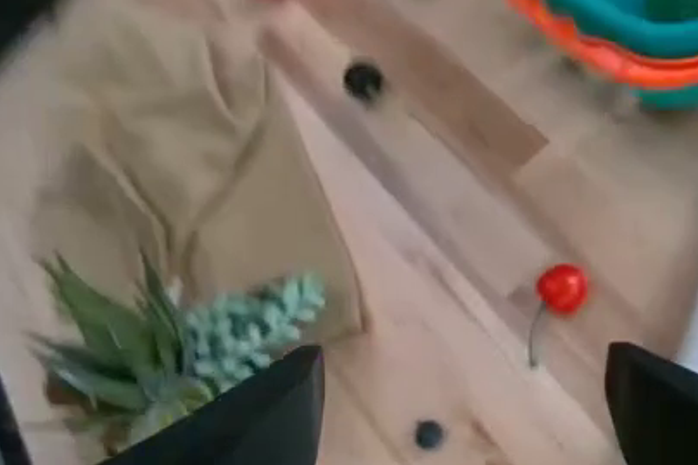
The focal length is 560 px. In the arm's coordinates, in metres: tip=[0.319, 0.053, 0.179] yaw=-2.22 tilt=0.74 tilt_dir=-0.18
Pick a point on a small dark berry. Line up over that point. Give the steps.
Small dark berry: pixel (429, 427)
Spot straight below the gripper: (585, 407)
Gap right in the picture ~ -0.078 m
Gap up in the picture ~ -0.009 m
Picture right, in the arm's axes = (cos(yaw), sin(yaw)) = (cos(-2.22), sin(-2.22)) = (-0.605, -0.797)
Picture up, in the arm's axes = (-sin(yaw), cos(yaw)) = (0.797, -0.605)
Move = gap right * picture right + gap up * picture up = -0.078 * (-0.605, -0.797) + (-0.009) * (0.797, -0.605) = (0.040, 0.068) m
Target = tip + move = (0.319, 0.053) + (0.040, 0.068) = (0.359, 0.121) m
Length of the move = sqrt(0.040**2 + 0.068**2) = 0.079 m
Lined up before the move (within 0.02 m)? 0.079 >= 0.02, so no
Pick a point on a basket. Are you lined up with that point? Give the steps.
Basket: pixel (674, 82)
Spot straight below the gripper: (585, 407)
Gap right in the picture ~ 0.053 m
Gap up in the picture ~ 0.119 m
Picture right, in the arm's axes = (cos(yaw), sin(yaw)) = (cos(-2.22), sin(-2.22)) = (-0.605, -0.797)
Picture up, in the arm's axes = (-sin(yaw), cos(yaw)) = (0.797, -0.605)
Move = gap right * picture right + gap up * picture up = 0.053 * (-0.605, -0.797) + 0.119 * (0.797, -0.605) = (0.063, -0.114) m
Target = tip + move = (0.319, 0.053) + (0.063, -0.114) = (0.382, -0.061) m
Length of the move = sqrt(0.063**2 + (-0.114)**2) = 0.130 m
Lined up (within 0.02 m)? 0.130 >= 0.02, so no
